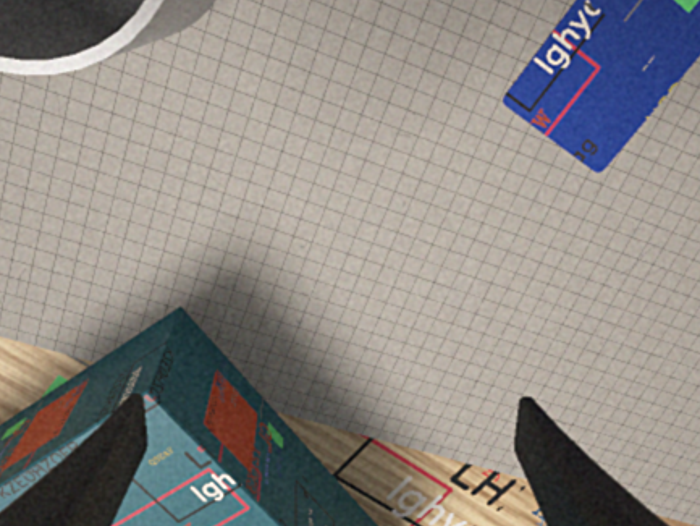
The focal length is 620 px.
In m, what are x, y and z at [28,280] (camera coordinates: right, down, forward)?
(-0.134, 0.007, 0.259)

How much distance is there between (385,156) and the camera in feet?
0.811

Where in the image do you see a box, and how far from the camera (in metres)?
(185, 520), 0.236 metres

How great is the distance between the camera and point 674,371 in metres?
0.300

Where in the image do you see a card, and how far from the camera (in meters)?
(628, 38), 0.234 meters

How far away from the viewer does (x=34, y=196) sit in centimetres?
24.4

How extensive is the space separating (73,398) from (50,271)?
0.053 metres

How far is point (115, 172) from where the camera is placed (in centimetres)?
24.3

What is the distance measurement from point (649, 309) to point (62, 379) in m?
0.267

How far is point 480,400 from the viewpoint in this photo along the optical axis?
0.299m

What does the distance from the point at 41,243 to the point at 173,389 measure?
0.281 ft

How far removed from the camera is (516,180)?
10.04 inches

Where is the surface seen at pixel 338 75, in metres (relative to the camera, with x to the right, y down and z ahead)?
(-0.004, -0.071, 0.233)

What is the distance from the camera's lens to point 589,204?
26.2 cm

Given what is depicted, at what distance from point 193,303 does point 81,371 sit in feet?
0.198

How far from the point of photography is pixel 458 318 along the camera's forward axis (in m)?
0.280
